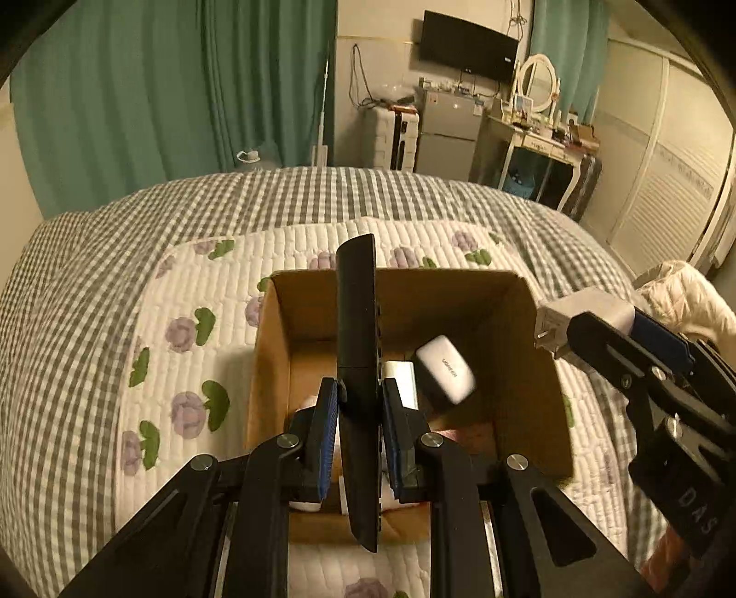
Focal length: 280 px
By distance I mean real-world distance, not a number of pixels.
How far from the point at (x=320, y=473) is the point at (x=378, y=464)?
That's roughly 51 mm.

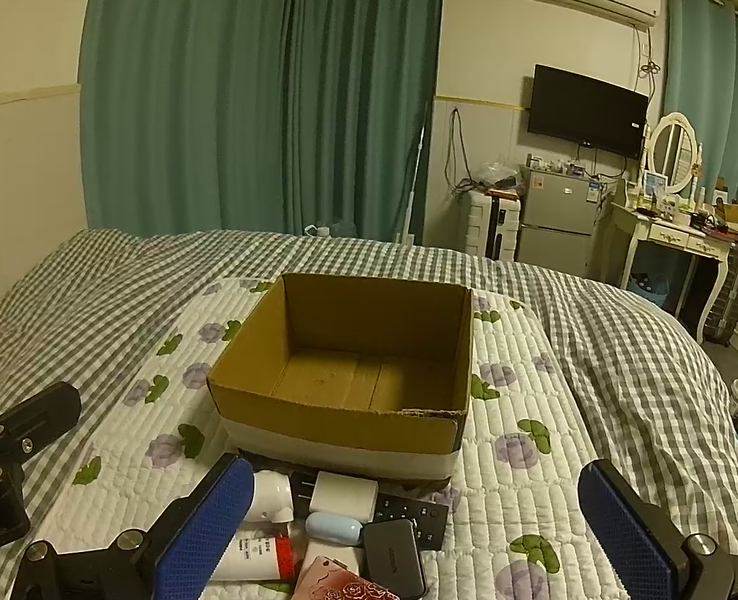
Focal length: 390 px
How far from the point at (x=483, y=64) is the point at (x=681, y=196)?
That's roughly 1465 mm.

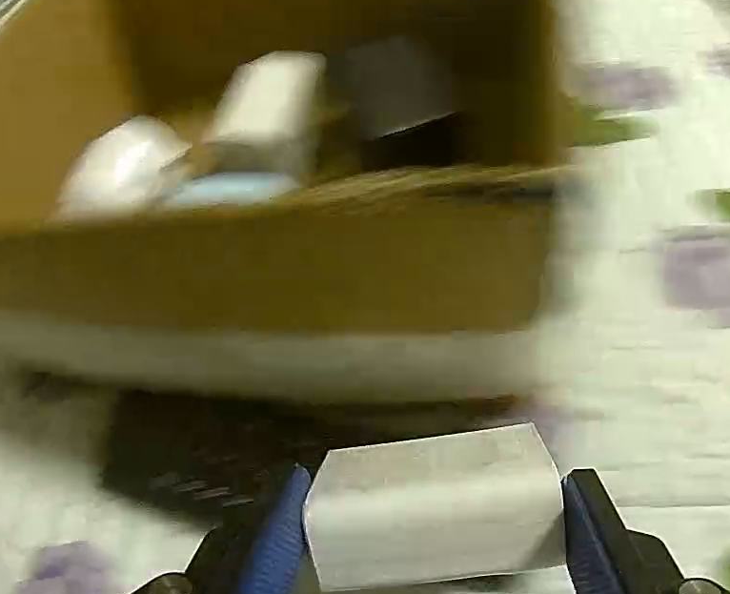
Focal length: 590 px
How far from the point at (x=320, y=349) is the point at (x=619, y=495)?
That's roughly 96 mm.

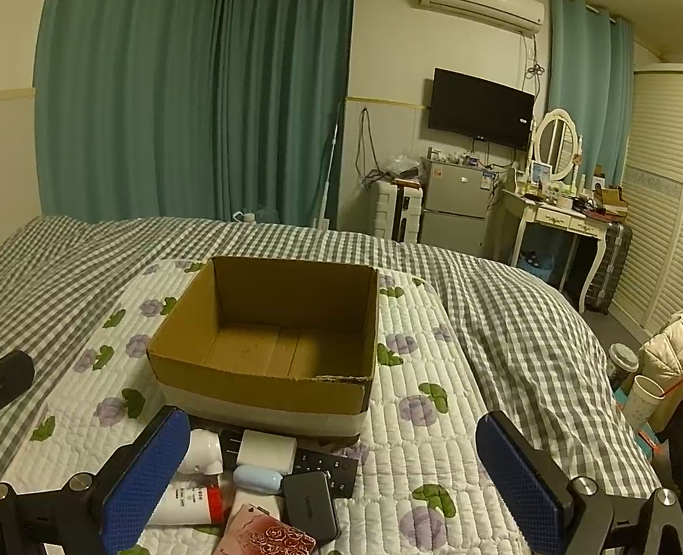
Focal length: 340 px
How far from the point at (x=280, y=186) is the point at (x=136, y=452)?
That's roughly 2451 mm.

